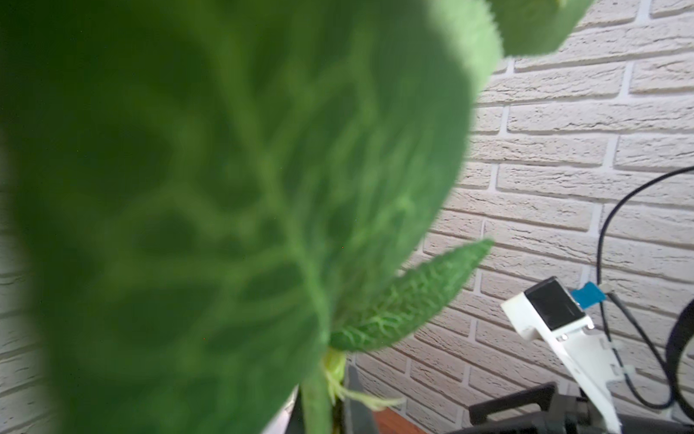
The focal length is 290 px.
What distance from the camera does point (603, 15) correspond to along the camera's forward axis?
441 mm

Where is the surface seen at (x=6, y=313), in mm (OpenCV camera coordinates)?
(-406, 107, 322)

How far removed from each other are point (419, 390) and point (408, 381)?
2.8 cm

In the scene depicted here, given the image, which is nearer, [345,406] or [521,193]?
[345,406]

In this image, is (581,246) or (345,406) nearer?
(345,406)

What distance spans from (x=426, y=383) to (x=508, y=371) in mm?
178

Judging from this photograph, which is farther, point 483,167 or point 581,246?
point 483,167

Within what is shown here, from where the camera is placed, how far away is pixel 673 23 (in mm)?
403

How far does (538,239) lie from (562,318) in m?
0.342

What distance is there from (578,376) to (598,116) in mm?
408

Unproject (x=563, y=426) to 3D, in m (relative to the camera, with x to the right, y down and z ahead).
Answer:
(0.135, 0.121, 0.189)

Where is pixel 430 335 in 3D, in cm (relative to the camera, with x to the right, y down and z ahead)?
(17.9, 24.2, 64.7)

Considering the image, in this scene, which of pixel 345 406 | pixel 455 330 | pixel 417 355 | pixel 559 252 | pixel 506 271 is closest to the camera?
pixel 345 406

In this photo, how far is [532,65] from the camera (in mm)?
494

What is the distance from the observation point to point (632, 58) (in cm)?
42.8

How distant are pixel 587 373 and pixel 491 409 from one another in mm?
105

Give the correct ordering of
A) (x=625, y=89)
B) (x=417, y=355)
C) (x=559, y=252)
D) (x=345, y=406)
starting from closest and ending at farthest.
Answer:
1. (x=345, y=406)
2. (x=625, y=89)
3. (x=559, y=252)
4. (x=417, y=355)

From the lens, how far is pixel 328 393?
0.251 feet

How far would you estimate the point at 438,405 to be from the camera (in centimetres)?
65.1

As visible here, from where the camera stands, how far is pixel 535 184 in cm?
50.9

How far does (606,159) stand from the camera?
45.4 centimetres

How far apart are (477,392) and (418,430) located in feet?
0.467

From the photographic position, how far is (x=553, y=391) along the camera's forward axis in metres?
0.261
